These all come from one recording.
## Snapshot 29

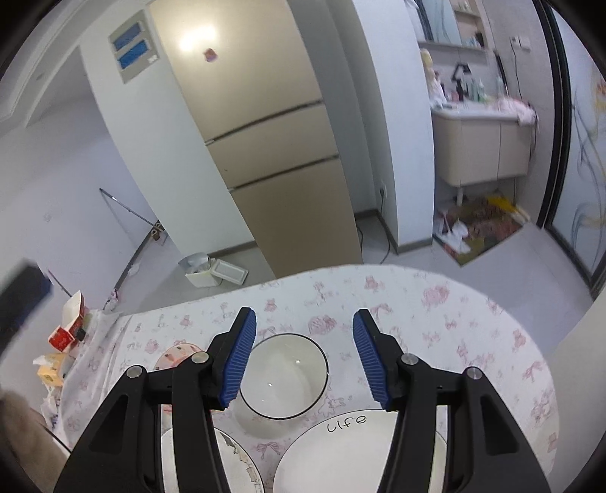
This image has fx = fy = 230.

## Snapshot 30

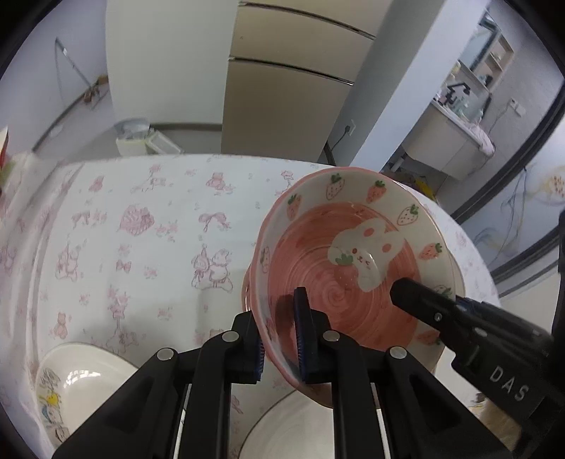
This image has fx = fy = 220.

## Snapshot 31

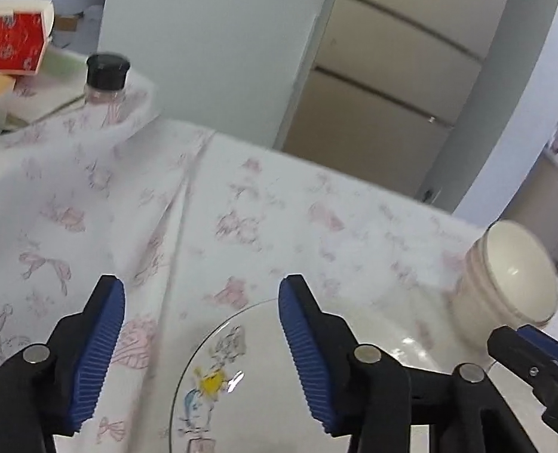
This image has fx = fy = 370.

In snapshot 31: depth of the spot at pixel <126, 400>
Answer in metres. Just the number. 0.175
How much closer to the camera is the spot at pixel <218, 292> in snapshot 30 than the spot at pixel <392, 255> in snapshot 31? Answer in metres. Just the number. 0.197
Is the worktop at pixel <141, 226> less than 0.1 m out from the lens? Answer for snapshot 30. No.
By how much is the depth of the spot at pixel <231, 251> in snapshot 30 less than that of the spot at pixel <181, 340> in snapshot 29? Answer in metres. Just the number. 0.183
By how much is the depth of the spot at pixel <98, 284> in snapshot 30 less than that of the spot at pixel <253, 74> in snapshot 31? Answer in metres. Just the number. 1.375
